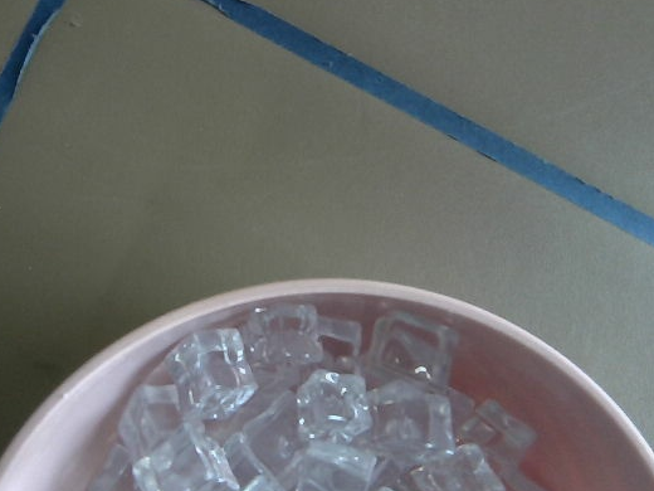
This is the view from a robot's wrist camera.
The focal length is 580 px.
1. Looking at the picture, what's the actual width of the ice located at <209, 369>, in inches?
1.0 in
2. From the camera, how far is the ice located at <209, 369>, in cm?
19.1 cm
